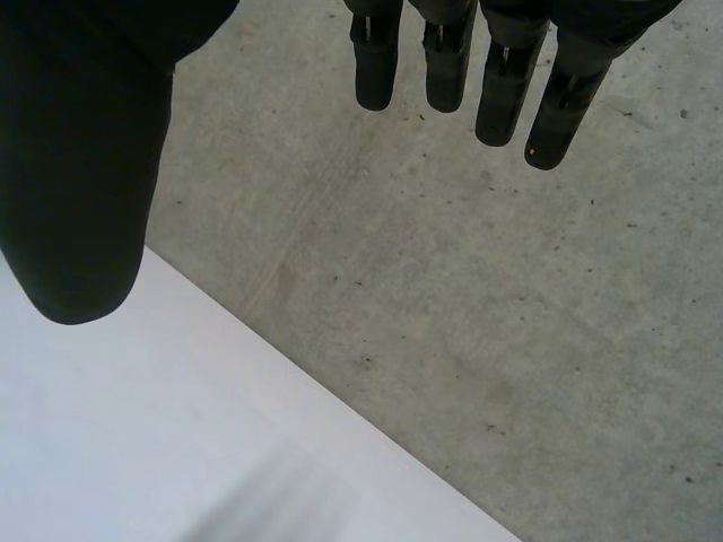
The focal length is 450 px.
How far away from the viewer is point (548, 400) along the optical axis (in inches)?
24.29

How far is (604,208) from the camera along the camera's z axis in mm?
592

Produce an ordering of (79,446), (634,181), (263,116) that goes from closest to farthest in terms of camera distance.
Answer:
(79,446) < (634,181) < (263,116)

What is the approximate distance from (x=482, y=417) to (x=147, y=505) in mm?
459

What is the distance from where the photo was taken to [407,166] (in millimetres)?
662

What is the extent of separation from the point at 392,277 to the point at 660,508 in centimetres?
47.0

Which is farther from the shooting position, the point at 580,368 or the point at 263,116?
the point at 263,116

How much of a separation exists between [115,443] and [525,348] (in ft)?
1.67

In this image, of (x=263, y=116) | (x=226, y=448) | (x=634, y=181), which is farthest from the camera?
(x=263, y=116)

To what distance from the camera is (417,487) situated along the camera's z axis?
1.944ft

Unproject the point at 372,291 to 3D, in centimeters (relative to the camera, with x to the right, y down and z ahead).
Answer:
(2.2, 3.8, 68.1)

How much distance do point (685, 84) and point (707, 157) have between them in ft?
0.32

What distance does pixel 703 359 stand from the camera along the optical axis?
1.855 feet

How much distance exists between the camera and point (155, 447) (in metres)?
0.39

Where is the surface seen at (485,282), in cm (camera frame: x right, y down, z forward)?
(18.2, 2.2, 63.6)

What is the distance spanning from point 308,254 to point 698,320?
54.1 cm

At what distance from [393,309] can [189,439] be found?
344mm

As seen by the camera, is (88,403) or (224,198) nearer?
(88,403)

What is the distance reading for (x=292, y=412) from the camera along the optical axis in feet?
1.89

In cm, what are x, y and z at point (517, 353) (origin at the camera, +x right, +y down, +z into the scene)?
(22.6, 12.2, 62.7)

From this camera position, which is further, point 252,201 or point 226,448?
point 252,201

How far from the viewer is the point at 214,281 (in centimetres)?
75.5

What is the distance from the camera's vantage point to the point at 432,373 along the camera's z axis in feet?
2.16
